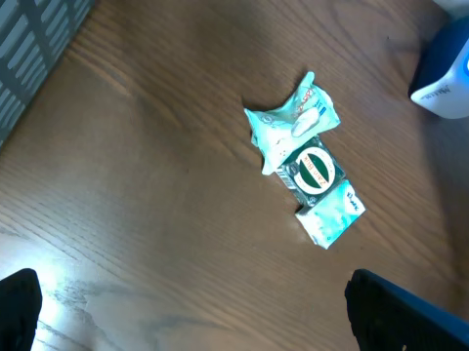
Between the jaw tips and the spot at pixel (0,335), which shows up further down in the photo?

the spot at pixel (0,335)

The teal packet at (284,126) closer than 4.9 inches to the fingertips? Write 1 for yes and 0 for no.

0

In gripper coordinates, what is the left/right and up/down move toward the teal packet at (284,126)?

4.1 inches to the right, then 1.3 inches down

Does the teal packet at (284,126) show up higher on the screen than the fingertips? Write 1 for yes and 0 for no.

1

